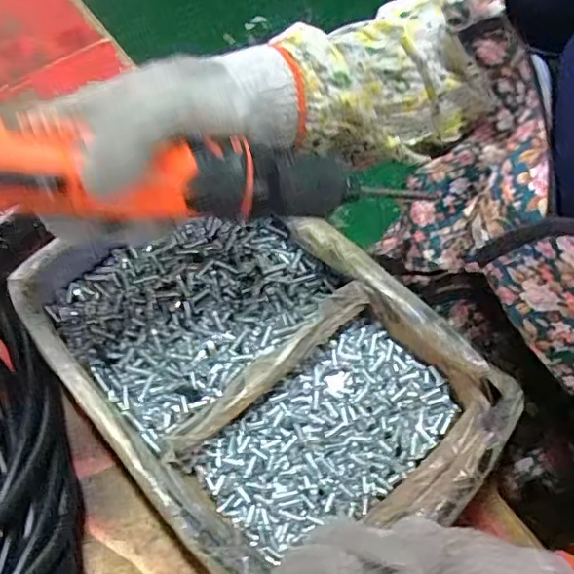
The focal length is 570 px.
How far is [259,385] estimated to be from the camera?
0.312m

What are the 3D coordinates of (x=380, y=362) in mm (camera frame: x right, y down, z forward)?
(54, 44, 339)

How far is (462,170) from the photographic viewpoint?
13.15 inches

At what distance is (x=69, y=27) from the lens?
50.7cm

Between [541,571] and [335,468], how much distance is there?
11.9cm

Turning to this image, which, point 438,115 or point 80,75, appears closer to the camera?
point 438,115

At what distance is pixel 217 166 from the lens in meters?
0.263

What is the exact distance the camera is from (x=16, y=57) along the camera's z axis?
49.2 centimetres

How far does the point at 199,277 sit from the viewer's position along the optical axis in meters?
0.365

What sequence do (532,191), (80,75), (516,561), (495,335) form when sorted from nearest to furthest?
(516,561) → (532,191) → (495,335) → (80,75)

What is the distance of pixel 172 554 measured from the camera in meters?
0.312

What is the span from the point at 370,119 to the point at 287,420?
17.3cm

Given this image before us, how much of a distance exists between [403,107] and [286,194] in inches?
4.14

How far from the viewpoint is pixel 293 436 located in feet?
1.059

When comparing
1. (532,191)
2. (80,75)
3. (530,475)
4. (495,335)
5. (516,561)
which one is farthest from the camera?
(80,75)

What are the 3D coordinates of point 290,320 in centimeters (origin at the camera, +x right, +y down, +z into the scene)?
(0.2, 2.1, 35.3)

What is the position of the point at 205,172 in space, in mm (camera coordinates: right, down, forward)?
(-38, -52, 260)

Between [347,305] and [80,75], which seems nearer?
[347,305]

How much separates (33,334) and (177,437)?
0.096 metres

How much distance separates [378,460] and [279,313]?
10.3 cm

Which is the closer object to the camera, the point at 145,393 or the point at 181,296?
the point at 145,393

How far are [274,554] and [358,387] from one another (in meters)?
0.102

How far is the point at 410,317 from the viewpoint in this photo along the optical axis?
32.6 cm
